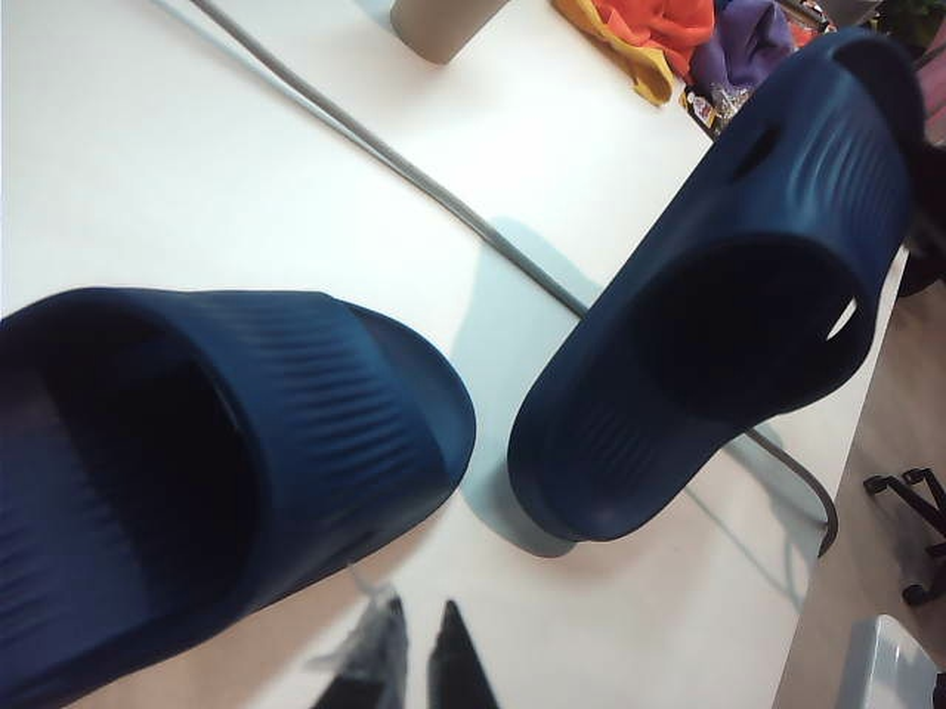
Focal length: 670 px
Centering the tool tip on the slipper seen at (711, 338) calls for a sideways translation of 0.117 m right.
From the viewpoint of this photo, the slipper seen at (711, 338) is 0.327 m away.
